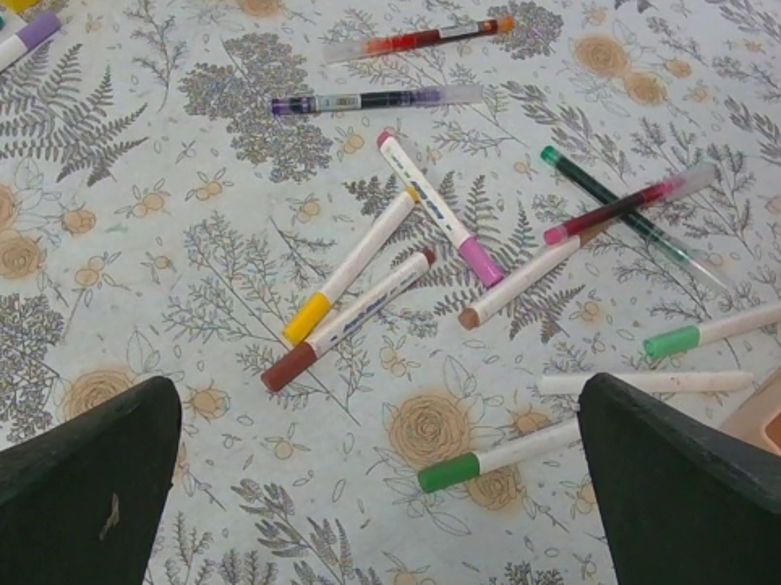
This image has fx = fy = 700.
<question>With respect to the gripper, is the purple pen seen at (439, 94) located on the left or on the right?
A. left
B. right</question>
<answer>B</answer>
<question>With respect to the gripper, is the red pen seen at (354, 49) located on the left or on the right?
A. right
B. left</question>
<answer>B</answer>
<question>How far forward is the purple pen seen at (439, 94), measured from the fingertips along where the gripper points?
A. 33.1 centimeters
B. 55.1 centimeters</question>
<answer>A</answer>
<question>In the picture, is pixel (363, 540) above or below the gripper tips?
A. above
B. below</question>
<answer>B</answer>
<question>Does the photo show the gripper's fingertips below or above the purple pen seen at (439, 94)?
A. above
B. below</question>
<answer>B</answer>
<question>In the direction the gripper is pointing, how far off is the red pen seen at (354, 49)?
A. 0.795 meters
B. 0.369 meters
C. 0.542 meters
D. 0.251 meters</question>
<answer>B</answer>
